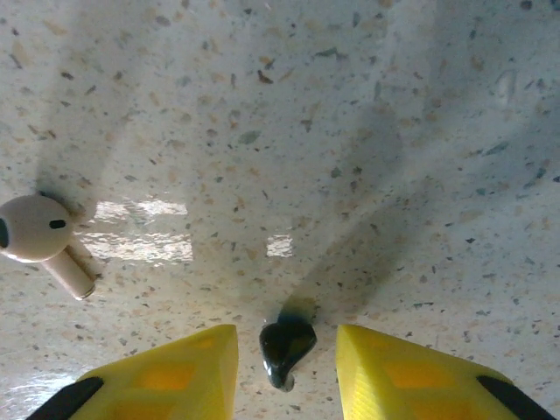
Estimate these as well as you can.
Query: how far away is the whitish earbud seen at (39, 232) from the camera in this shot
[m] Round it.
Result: 0.08 m
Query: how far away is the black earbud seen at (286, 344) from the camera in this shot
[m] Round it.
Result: 0.09 m
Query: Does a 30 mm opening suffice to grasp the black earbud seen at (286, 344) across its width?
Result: Yes
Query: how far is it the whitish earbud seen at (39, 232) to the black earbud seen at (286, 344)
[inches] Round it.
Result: 3 in
